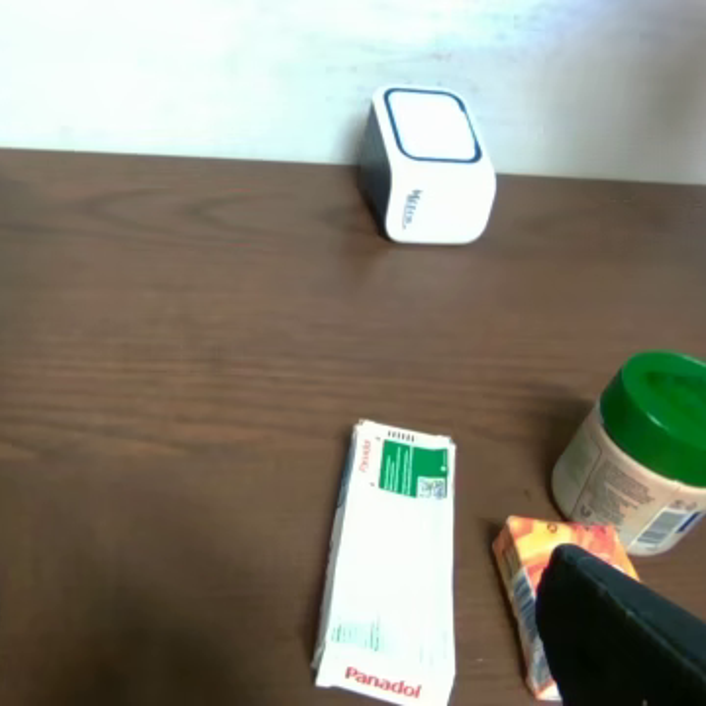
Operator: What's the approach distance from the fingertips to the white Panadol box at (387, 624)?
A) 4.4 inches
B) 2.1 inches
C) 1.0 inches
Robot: A)
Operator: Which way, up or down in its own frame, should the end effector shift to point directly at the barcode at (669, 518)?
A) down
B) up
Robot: A)
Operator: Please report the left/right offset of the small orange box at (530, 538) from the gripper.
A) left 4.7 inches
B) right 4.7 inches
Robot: B)
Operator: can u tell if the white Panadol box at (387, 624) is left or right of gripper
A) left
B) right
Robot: B)
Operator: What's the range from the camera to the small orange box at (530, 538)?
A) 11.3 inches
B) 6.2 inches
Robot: A)
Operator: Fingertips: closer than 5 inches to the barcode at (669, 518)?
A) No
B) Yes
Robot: A)
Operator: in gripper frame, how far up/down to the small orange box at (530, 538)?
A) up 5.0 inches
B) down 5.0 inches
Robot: B)
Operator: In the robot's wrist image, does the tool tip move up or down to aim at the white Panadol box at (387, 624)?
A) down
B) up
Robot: A)
